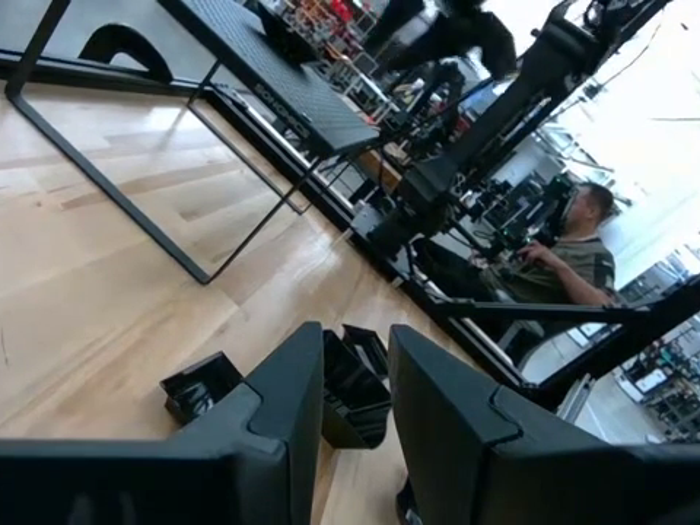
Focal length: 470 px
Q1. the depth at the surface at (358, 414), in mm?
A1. Roughly 357 mm

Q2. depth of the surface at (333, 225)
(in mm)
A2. Roughly 783 mm

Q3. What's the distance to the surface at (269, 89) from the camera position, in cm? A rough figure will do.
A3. Roughly 34 cm

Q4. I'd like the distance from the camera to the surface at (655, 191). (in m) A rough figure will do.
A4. Roughly 4.04 m

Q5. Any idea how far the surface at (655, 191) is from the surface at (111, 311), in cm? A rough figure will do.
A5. Roughly 464 cm

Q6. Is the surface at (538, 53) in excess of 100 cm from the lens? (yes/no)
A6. No

